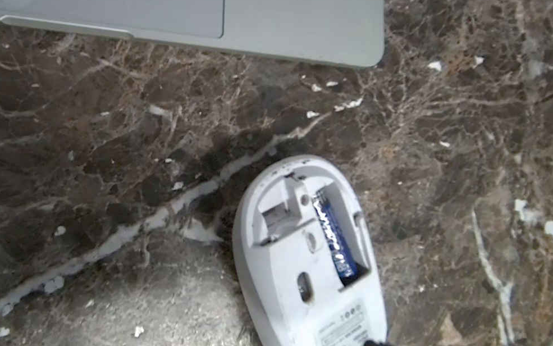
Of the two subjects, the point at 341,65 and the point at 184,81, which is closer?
the point at 184,81

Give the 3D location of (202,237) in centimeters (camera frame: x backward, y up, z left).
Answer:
(-17.4, -2.8, 3.5)

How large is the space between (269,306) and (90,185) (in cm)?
8.8

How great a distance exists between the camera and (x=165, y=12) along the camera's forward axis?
0.162m

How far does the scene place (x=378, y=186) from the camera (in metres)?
0.216

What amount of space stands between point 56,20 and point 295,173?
119 millimetres

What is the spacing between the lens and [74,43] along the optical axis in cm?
14.8

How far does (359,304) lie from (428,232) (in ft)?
0.231

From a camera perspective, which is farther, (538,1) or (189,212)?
(538,1)

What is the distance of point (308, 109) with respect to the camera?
0.656 ft

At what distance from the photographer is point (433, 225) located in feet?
0.755

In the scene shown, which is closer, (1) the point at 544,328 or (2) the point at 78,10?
(2) the point at 78,10

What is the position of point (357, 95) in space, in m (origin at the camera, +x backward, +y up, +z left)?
(-0.213, 0.039, -0.039)

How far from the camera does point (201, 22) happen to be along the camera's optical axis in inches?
6.68

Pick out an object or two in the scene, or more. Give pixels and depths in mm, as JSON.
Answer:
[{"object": "white wireless mouse", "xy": [306, 276], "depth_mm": 163}]

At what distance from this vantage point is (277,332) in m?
0.159

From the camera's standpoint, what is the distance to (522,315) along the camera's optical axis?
25.4 cm

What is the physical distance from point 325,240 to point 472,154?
11.9 centimetres
